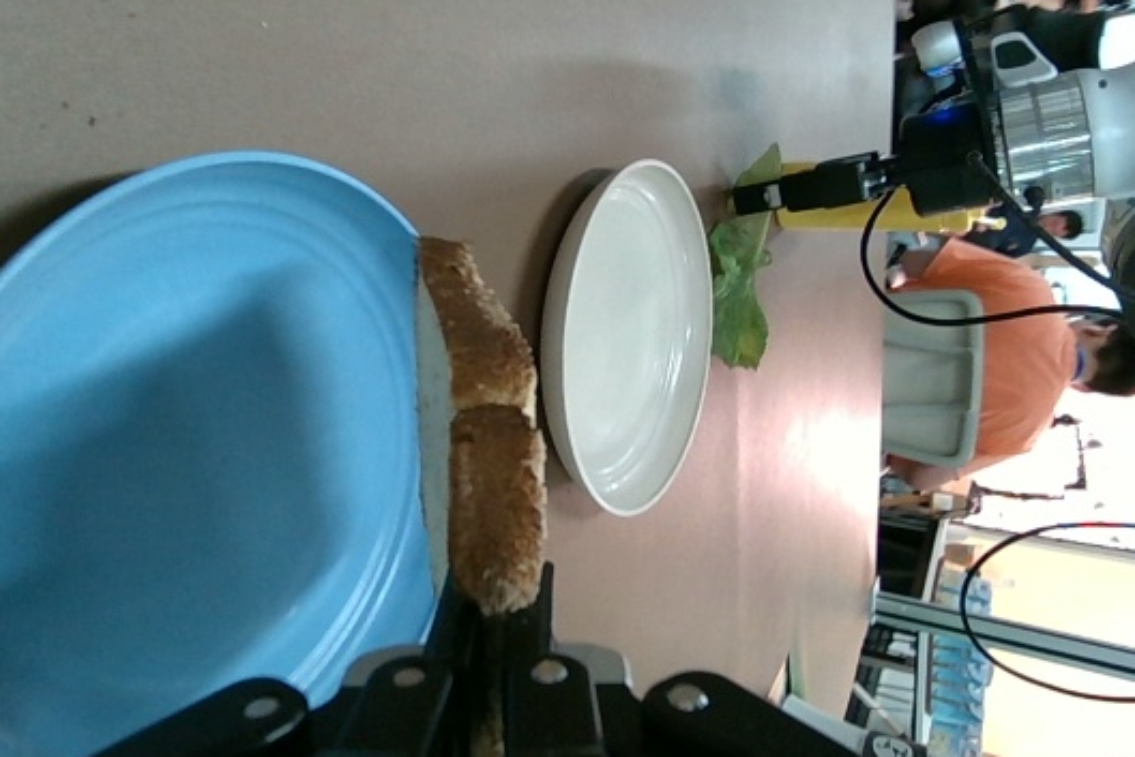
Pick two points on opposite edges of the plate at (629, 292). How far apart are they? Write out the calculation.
Actual size: about 19.7 cm
Edge pixels: (626, 168), (626, 513)
Size in the image = 513 - 168 = 345 px
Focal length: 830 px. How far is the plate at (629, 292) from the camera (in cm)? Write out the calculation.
Distance = focal length * actual size / size in the image = 830 * 19.7 / 345 = 47.4 cm
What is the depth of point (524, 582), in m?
0.137
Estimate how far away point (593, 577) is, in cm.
49.3
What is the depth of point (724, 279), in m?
0.635
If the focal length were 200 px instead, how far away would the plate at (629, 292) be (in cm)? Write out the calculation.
Distance = focal length * actual size / size in the image = 200 * 19.7 / 345 = 11.4 cm
